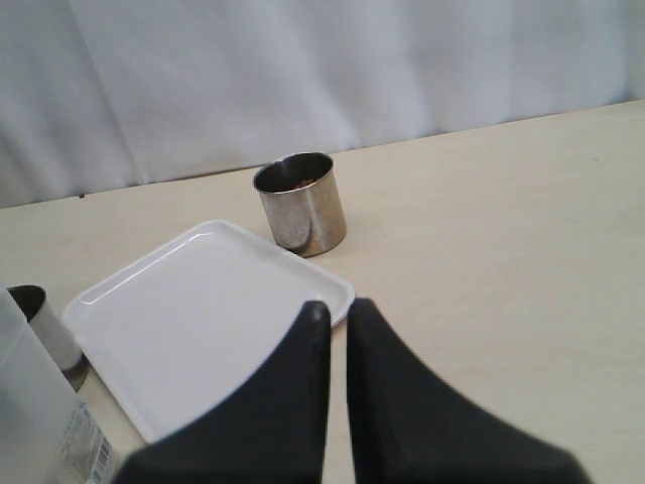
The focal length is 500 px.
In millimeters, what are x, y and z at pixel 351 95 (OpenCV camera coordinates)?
(39, -171, 662)

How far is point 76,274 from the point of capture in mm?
577

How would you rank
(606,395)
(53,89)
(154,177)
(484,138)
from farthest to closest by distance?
(154,177)
(53,89)
(484,138)
(606,395)

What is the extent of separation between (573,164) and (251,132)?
1.353 feet

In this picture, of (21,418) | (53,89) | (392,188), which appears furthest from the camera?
(53,89)

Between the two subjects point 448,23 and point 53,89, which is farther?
point 53,89

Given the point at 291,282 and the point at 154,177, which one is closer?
the point at 291,282

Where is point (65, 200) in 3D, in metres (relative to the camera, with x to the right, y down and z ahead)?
(-0.407, -0.037, 0.793)

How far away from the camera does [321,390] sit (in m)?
0.081

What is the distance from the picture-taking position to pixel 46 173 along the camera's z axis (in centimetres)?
77.9

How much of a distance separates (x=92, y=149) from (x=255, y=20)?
323 mm

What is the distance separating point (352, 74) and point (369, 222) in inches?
8.90

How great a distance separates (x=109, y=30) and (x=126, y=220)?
9.63 inches

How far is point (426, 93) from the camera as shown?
65.1cm

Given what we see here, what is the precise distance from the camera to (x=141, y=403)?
38.0cm

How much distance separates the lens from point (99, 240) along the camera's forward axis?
0.641 m

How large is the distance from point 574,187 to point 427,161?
0.573 feet

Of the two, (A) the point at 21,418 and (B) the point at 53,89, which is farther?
(B) the point at 53,89

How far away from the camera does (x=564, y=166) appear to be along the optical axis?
1.744 feet

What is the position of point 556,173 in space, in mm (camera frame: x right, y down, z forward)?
(246, -52, 524)

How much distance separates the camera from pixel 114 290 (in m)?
0.524

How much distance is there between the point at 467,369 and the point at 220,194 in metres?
0.437

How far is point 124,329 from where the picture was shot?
1.521 ft
